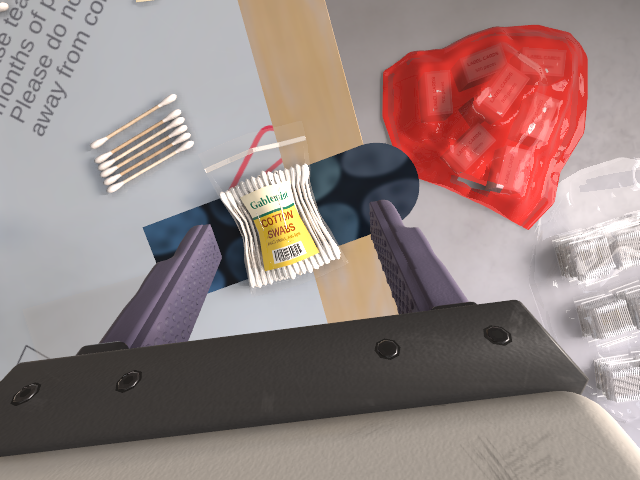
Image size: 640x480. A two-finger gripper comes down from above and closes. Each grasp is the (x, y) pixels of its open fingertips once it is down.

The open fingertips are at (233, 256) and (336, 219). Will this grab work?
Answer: Yes

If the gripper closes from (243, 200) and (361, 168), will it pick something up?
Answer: No

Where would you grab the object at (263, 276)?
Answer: [[228, 247], [340, 216]]

